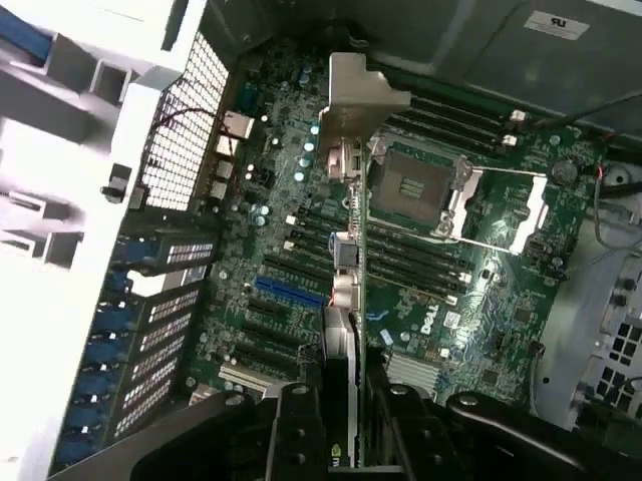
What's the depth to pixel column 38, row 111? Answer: Approximately 30.9 centimeters
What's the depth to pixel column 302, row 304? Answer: Approximately 34.2 centimeters
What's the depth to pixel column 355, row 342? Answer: Approximately 14.1 centimeters
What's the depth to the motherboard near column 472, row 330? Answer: Approximately 33.3 centimeters
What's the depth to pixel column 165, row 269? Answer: Approximately 25.4 centimeters
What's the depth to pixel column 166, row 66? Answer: Approximately 20.7 centimeters
